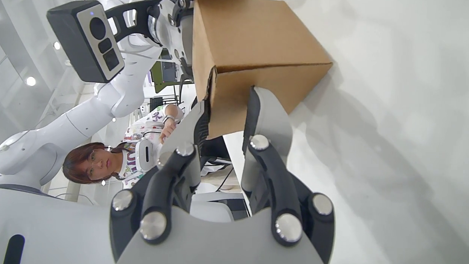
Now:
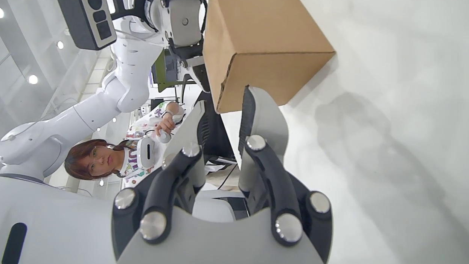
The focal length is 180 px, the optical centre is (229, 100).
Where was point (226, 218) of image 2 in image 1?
[225, 219]
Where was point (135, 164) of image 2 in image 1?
[134, 166]
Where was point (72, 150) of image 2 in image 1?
[70, 155]
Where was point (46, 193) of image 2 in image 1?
[43, 202]
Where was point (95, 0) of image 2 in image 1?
moved
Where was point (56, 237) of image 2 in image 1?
[54, 246]
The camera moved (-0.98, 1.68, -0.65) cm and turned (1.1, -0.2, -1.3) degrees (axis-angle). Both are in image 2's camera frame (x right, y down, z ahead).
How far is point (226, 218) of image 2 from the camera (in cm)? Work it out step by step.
Same point in image 1: (225, 219)
Lens distortion: too large to triangulate
Depth by eye ≈ 46.5 cm
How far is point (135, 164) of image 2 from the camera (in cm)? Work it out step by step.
Same point in image 1: (134, 166)
Lens distortion: small
With the camera's turn undone = (134, 166) rotated by (-1.1, 0.2, 1.3) degrees = (133, 168)
Shift in y = 168 - 164 = 4 px, too small to triangulate
Depth by eye ≈ 89.6 cm
